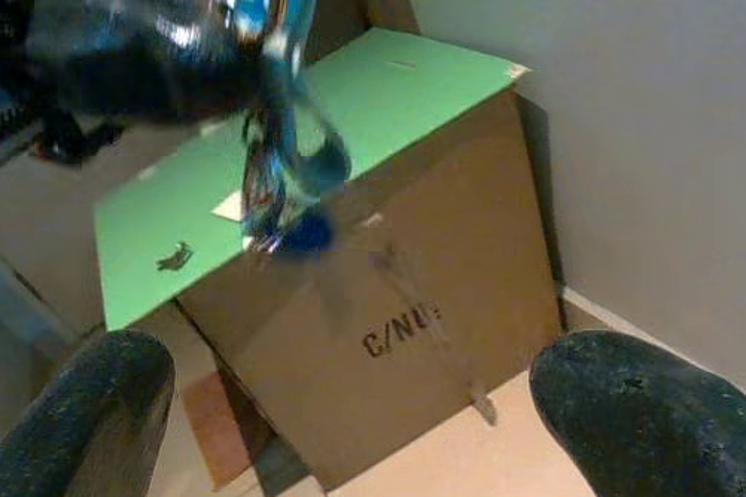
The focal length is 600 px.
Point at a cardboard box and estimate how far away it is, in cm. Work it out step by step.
Location: (361, 344)
Opposite edges: (251, 394), (538, 210)
Span in the image = √((538 - 251)² + (394 - 210)²) = 341 px
Actual span ≈ 49.5 cm
Depth = focal length · actual span / span in the image = 600 · 49.5 / 341 = 87.1 cm
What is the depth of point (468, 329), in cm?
92.1
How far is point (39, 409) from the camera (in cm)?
7.5
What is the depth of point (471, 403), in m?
1.015
